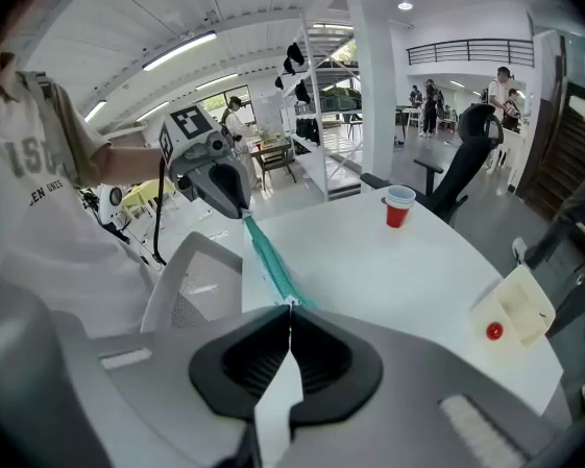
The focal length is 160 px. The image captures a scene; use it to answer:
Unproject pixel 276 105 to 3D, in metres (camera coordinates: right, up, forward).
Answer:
(-0.551, 4.442, 4.480)

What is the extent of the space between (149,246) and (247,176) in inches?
117.58

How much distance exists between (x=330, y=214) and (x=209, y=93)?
5.995 m

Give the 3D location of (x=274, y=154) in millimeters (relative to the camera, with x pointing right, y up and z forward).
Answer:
(-336, 1494, 2743)

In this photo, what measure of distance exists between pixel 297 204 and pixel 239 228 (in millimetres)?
821

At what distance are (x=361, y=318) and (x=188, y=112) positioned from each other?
0.442 m

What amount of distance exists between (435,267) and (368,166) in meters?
1.495

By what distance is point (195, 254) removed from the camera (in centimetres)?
33.7

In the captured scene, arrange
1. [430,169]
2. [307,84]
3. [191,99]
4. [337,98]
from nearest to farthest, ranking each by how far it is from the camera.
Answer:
[430,169], [337,98], [307,84], [191,99]

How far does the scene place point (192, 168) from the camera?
20.0cm

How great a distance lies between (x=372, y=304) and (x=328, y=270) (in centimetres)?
11.8

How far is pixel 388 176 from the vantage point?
1.503m

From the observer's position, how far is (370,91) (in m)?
0.971

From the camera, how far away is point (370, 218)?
44.5 cm

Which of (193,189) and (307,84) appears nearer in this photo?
(193,189)

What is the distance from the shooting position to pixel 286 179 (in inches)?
108.22

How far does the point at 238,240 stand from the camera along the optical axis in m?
1.762

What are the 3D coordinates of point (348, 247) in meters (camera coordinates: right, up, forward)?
(0.142, -0.035, 0.383)

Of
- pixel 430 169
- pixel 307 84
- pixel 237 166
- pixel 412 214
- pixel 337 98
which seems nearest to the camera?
pixel 237 166

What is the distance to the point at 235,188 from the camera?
246 mm

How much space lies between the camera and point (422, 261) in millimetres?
302

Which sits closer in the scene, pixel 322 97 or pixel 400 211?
pixel 400 211
